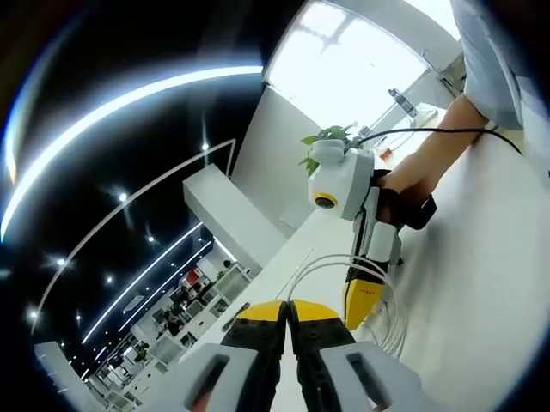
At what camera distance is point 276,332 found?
0.069m

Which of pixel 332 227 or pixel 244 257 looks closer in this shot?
pixel 332 227

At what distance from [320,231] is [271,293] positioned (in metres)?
0.298

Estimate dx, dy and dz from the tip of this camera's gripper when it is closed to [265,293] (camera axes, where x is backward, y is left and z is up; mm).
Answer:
(-437, 57, -203)

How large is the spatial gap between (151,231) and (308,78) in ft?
13.692

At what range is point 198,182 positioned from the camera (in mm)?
2935

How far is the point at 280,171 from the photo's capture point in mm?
3139

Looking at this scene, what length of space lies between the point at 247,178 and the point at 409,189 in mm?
3852

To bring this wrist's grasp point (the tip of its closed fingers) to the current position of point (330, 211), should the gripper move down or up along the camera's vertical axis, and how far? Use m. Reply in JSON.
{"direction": "up", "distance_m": 0.056}

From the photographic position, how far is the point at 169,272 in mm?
4392

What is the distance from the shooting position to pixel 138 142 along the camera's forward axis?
65.80 inches

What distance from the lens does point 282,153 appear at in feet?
9.446

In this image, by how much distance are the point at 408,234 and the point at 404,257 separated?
41 millimetres

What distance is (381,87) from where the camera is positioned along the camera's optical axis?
1.459 meters

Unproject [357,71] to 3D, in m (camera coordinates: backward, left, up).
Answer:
(-1.490, -0.858, 1.703)

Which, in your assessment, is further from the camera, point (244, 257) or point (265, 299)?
point (244, 257)

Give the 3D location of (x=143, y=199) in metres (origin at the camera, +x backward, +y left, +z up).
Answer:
(-2.545, 2.523, 0.306)

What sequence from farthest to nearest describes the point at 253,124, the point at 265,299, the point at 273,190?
the point at 273,190, the point at 253,124, the point at 265,299

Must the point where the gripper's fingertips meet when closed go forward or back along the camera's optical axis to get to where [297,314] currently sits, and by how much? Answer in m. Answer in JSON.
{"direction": "back", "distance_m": 0.039}

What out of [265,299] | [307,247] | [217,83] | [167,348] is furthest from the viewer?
[217,83]

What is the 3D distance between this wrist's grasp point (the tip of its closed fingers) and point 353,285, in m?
0.062

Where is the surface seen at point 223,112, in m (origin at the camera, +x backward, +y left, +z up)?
(-2.466, 0.986, 1.692)

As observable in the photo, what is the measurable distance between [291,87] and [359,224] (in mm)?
2624

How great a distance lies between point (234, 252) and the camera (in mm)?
3186

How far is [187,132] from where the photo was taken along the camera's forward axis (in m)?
2.281

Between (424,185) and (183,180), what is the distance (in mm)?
3379

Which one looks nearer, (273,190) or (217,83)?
(217,83)
